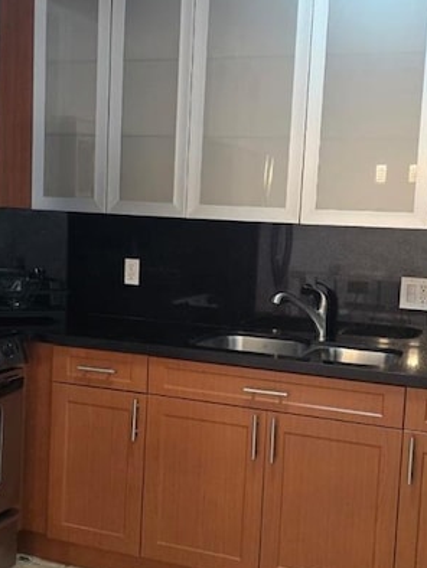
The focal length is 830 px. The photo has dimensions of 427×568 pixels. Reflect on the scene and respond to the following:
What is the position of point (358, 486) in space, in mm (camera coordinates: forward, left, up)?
(2666, -465, -651)

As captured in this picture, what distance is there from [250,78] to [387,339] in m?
1.08

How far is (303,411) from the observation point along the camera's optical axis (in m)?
2.70

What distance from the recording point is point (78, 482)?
3.03 meters

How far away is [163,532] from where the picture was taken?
2916 mm

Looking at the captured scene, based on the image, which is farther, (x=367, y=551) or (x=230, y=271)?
(x=230, y=271)

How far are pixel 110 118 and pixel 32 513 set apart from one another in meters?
1.53

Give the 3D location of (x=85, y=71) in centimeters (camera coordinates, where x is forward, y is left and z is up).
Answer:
(325, 50, 83)

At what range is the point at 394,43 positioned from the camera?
2.83 meters

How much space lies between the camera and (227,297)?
336cm

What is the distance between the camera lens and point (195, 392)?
9.31ft

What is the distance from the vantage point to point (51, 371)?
304 cm

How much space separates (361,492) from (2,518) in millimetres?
1268

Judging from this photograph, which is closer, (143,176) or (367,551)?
(367,551)

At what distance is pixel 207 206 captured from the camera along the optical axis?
308 cm

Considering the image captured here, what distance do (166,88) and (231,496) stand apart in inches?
59.5

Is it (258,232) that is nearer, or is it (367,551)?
(367,551)

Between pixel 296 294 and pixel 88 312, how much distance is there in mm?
919

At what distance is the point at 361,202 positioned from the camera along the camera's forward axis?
2887 mm

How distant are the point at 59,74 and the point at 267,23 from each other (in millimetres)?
864

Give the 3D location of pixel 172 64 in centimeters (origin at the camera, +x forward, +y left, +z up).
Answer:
(312, 15, 82)
